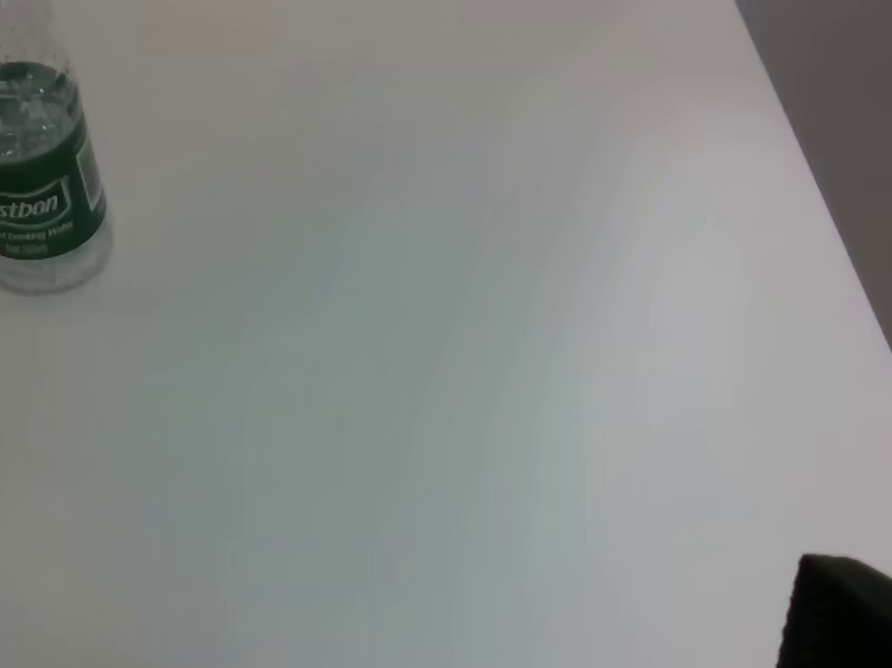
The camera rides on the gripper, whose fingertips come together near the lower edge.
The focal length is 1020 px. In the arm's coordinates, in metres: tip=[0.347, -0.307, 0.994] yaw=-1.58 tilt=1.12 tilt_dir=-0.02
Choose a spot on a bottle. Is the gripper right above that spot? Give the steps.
Bottle: at (17, 167)
Where the gripper would land: below the image
Gap right in the image ≈ -0.115 m
Gap up in the image ≈ 0.263 m
Image right, in the arm's axes = (cos(yaw), sin(yaw)) = (cos(-1.58), sin(-1.58)) = (-0.009, -1.000)
Image up, in the arm's axes = (-sin(yaw), cos(yaw)) = (1.000, -0.009)
Move = gap right × image right + gap up × image up = -0.115 × (-0.009, -1.000) + 0.263 × (1.000, -0.009) = (0.264, 0.113) m
Goal = tip + move = (0.347, -0.307) + (0.264, 0.113) = (0.611, -0.194) m
Length of the move = √(0.264² + 0.113²) = 0.287 m
Lined up (within 0.02 m)? 0.287 ≥ 0.02, so no
